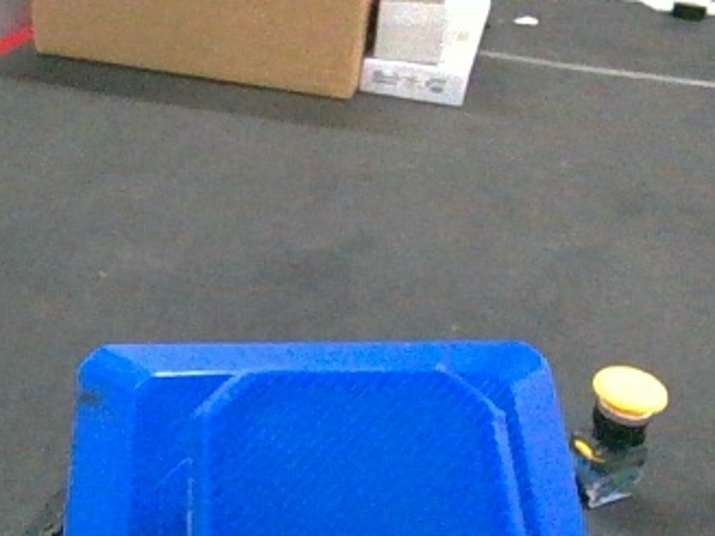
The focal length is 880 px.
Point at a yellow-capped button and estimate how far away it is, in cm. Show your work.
Position in the image: (631, 391)
Edge pixels: (596, 394), (668, 394)
Apparent span = 668 - 596 = 72 px
Physical span: about 4.0 cm
Depth = focal length * physical span / apparent span = 880 * 4.0 / 72 = 48.9 cm
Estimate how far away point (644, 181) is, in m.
1.010
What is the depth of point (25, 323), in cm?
66.9
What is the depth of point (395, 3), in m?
1.166
